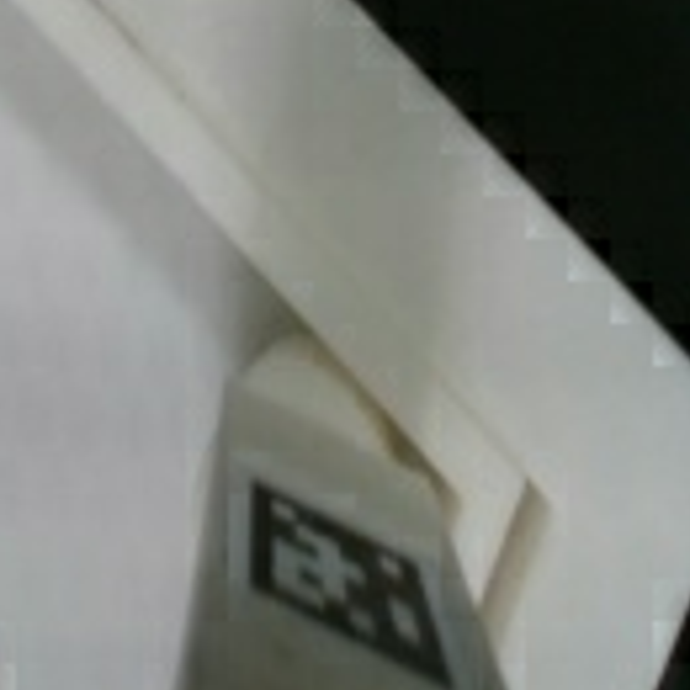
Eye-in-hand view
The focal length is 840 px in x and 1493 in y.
Please report the distance between the lens and the surface at x=82, y=406. Answer in centimeters. -> About 15.7cm
Could you check if the surface at x=337, y=618 is closer to the camera than 4cm? True or false? -> False
Which of the two, the surface at x=337, y=374 or the surface at x=156, y=289, is further from the camera? -> The surface at x=156, y=289
Depth estimate for the surface at x=342, y=363, please. Answer in centimeters. -> About 13.4cm
